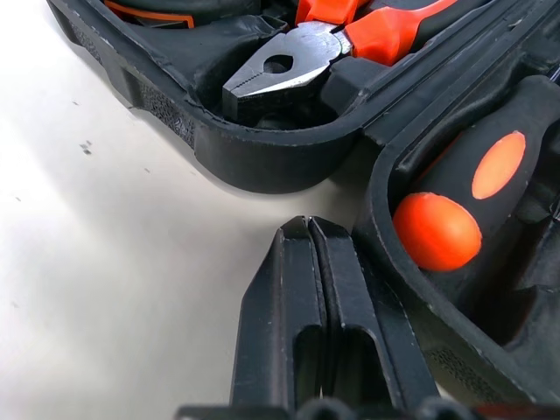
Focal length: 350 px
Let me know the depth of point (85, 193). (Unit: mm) ~97 mm
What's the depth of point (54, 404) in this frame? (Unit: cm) ~7.3 cm
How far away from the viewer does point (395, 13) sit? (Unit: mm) ~104 mm
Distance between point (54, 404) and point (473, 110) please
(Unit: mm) ~130 mm
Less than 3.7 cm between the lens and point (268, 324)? no
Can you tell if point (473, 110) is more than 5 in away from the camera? no
